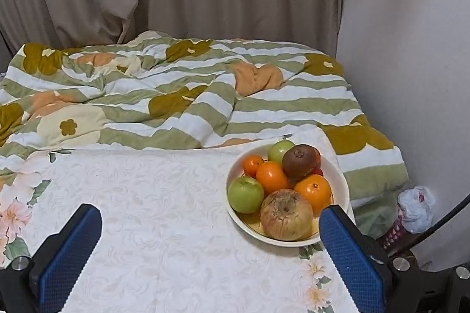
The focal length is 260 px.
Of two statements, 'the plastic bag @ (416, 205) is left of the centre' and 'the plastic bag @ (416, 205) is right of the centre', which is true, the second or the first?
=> the second
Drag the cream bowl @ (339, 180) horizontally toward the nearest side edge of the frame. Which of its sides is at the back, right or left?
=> left
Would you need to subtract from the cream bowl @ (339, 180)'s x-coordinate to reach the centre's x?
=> yes
